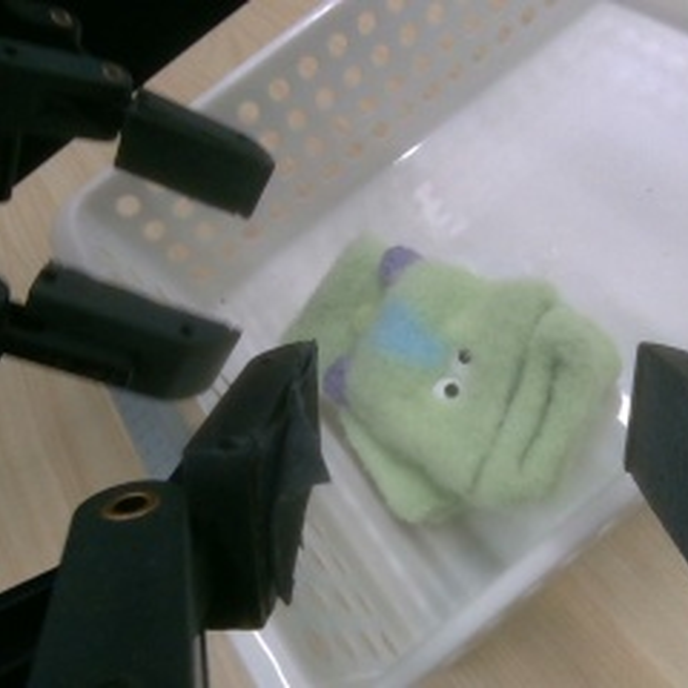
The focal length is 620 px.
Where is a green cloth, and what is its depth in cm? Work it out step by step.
Position in the image: (471, 371)
Edges: (373, 478), (507, 282)
Size in pixels = sqrt((507 - 373)^2 + (478 - 282)^2) = 237 px
True size: about 7.7 cm
Distance from the camera = focal length * true size / size in pixels = 620 * 7.7 / 237 = 20.1 cm
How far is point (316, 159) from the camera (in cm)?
27.7
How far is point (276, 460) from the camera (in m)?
0.077
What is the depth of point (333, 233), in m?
0.291
